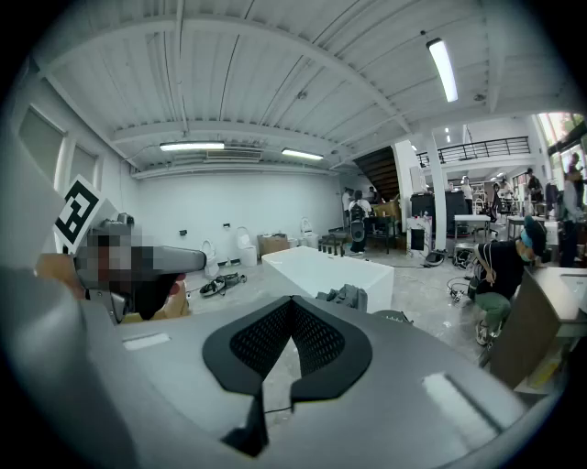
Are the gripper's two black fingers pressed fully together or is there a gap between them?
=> There is a gap between the two black fingers.
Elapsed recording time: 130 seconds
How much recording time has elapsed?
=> 130 seconds
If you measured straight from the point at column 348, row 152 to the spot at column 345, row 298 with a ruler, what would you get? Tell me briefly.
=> They're about 3.96 m apart.
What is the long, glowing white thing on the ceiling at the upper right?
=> A ceiling light
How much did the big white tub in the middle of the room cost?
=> The photo doesn't show its price, so I can't tell.
